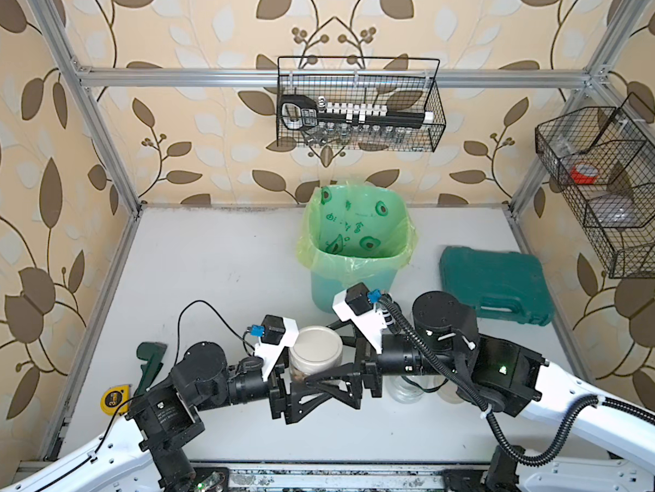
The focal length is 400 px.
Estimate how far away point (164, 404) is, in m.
0.550
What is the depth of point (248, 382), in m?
0.575
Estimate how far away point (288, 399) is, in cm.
56.6
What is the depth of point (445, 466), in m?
0.783
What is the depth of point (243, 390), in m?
0.572
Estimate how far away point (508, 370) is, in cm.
47.9
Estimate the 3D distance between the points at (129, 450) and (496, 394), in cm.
45.2
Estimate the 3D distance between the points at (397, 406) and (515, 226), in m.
0.706
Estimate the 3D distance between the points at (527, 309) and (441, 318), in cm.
60.0
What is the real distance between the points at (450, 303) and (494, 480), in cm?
38.3
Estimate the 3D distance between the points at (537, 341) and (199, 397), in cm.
80.9
